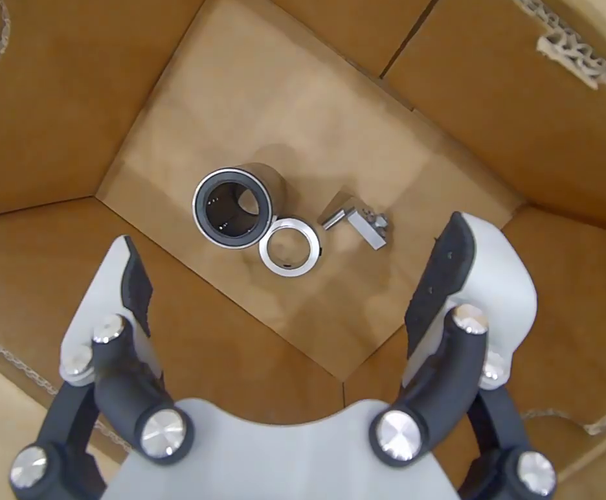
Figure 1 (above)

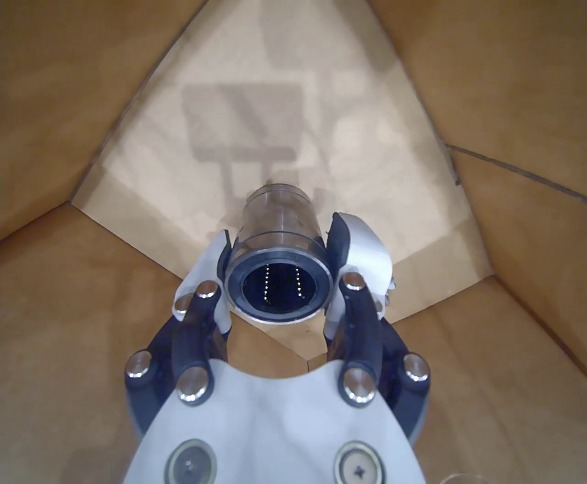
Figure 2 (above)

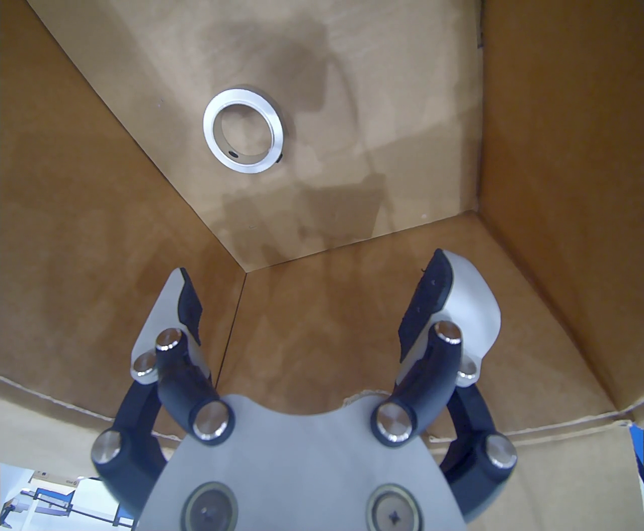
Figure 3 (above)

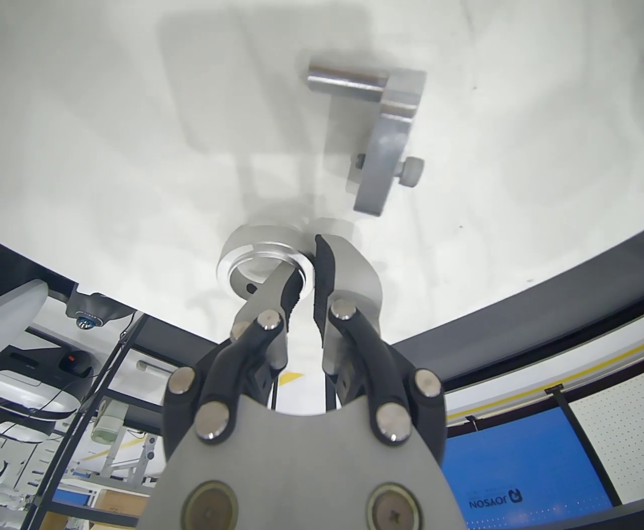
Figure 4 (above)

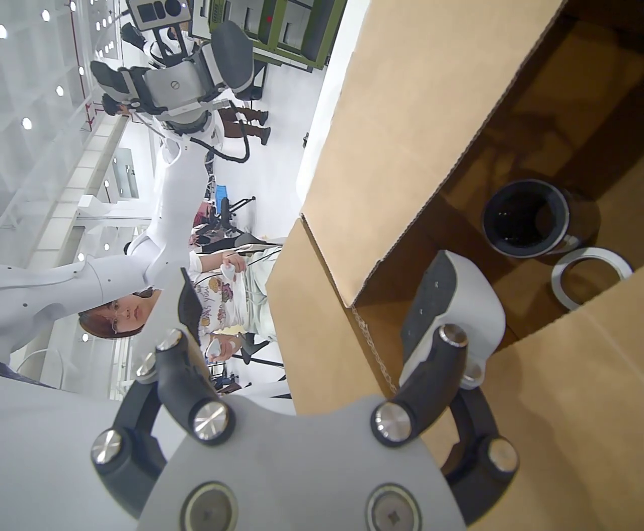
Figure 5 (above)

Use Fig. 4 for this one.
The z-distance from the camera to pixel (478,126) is 0.083 meters.
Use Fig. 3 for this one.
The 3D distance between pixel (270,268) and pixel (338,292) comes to 0.082 meters.
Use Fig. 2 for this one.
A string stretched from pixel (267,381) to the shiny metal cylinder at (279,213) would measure 0.072 meters.
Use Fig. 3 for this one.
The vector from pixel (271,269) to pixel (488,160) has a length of 0.196 meters.
